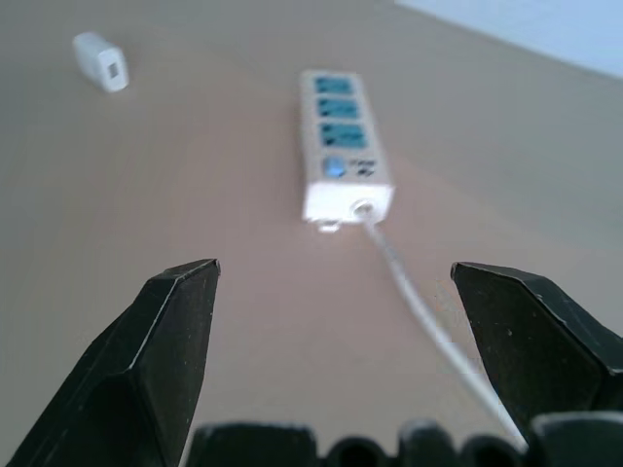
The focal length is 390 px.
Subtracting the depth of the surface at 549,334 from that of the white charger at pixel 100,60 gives 0.27 m.
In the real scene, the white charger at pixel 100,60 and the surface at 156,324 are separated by 0.36 m, point to point.
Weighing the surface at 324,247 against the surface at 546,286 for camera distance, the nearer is the surface at 546,286.
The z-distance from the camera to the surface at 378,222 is 0.28 m.
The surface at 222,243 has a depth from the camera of 0.26 m.
